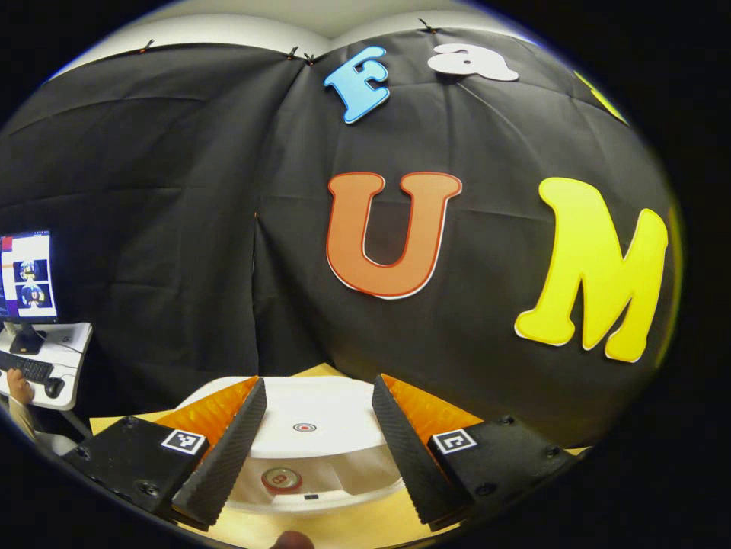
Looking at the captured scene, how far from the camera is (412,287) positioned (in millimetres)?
451

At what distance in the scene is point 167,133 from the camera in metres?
0.409

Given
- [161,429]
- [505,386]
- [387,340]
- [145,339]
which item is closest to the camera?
[161,429]

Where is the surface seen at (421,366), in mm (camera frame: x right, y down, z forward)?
(117, 203, 444)

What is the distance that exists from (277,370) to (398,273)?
58.0 centimetres

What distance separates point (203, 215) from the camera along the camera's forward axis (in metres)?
0.560

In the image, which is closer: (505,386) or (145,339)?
(505,386)

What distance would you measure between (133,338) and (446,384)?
95.9 cm

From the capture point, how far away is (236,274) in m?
0.657

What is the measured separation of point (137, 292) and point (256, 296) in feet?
1.348

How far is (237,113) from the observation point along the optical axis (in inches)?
19.96

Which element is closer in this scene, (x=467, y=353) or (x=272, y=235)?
(x=467, y=353)

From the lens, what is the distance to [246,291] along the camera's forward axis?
68.1 centimetres

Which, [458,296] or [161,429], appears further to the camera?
[458,296]

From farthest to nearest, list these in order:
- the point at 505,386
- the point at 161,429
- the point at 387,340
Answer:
the point at 387,340 > the point at 505,386 > the point at 161,429

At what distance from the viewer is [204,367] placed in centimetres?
67.0

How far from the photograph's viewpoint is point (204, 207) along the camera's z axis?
0.554 meters

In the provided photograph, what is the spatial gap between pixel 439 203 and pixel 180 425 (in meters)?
0.469

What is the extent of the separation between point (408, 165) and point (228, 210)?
0.501 meters

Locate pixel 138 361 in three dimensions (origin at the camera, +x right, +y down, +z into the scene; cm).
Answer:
(-81.3, 36.6, 54.0)

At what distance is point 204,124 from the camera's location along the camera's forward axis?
46.5 cm

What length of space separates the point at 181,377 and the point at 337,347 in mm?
641

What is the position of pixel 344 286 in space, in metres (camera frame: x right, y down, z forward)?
(-0.046, 0.030, 0.535)
